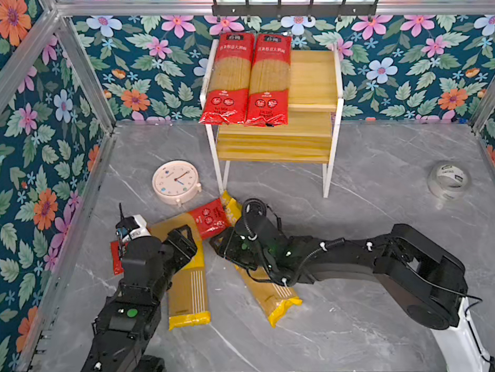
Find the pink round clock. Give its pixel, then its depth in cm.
(177, 182), 106.1 cm
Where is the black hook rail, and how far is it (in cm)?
(248, 10), 93.7 cm
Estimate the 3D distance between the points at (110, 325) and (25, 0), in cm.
74.4
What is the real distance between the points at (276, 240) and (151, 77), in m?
0.676
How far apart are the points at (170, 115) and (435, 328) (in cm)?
98.7
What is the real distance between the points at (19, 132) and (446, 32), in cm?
107.7
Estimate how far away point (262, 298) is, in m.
0.860
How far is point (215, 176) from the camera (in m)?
0.994
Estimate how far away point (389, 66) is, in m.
1.114
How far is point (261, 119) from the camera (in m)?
0.755
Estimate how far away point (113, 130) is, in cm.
125.1
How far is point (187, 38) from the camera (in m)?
1.043
